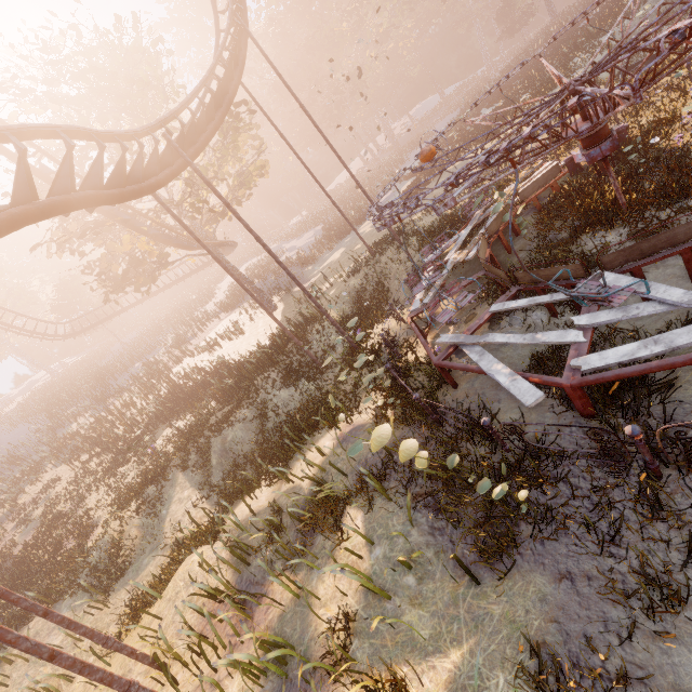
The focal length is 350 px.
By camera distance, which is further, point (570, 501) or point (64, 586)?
point (64, 586)

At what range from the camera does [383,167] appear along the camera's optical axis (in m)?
55.1

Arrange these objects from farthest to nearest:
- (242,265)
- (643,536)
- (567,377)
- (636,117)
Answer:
(242,265) → (636,117) → (567,377) → (643,536)

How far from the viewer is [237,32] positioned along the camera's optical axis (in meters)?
14.3

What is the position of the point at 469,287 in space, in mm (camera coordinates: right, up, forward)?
(4473, 2129, 12500)

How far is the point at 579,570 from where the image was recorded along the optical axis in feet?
14.3

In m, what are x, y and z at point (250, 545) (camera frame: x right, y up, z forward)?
(-2.43, -5.07, 8.80)

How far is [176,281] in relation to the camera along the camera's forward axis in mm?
41469

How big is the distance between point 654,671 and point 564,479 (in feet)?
7.15

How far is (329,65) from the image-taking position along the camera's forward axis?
1997 inches

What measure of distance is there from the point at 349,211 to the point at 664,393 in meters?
41.3

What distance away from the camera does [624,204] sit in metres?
8.32

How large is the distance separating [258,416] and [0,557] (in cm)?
1568

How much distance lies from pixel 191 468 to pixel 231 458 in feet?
6.98

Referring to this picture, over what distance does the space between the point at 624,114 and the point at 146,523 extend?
78.6 feet

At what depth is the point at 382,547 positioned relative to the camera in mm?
6574

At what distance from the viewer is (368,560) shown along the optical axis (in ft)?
21.7

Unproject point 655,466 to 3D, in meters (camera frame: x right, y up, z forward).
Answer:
(3.94, -1.54, 4.41)

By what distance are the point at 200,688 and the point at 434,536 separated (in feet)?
17.8

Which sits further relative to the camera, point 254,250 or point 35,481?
point 254,250

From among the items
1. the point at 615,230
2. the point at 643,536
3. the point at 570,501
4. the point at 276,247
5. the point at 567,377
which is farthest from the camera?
the point at 276,247

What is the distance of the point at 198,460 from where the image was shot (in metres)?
14.6

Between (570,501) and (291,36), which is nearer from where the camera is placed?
(570,501)
